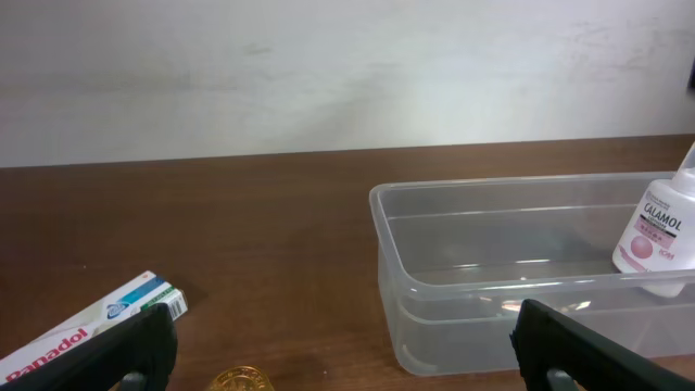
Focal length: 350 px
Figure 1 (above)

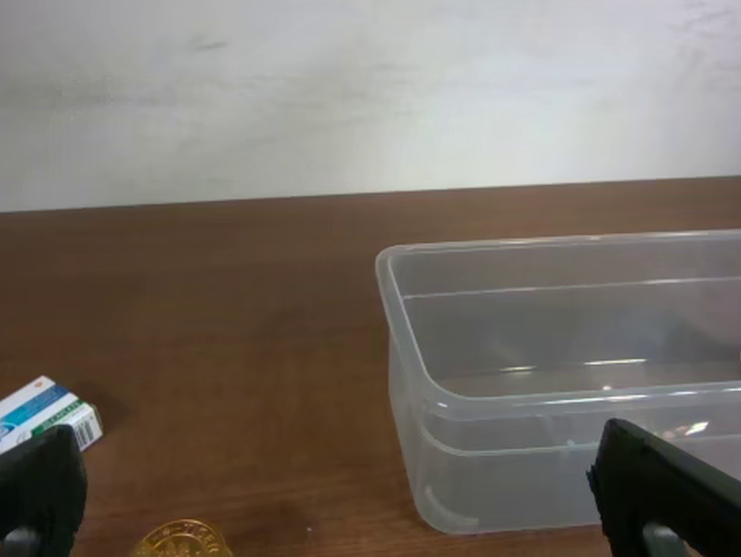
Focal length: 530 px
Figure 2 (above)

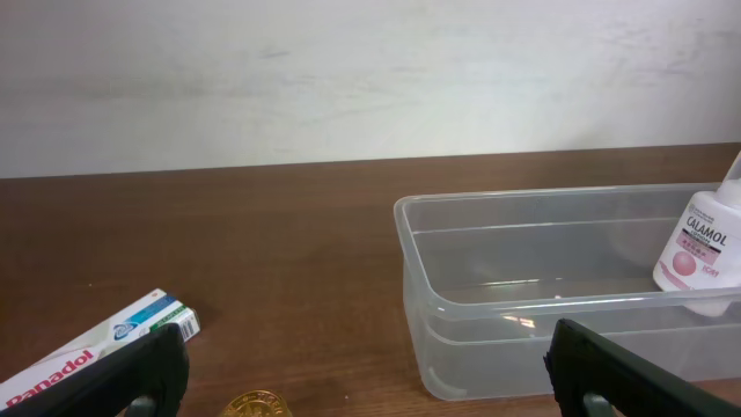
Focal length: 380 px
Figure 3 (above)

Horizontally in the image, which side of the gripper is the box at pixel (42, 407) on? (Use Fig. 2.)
Left

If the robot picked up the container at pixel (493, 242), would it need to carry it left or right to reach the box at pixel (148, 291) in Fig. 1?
Left

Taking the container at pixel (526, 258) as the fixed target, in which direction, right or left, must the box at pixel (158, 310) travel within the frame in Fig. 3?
Right

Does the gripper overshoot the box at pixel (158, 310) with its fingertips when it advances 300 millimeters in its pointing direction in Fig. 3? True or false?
True

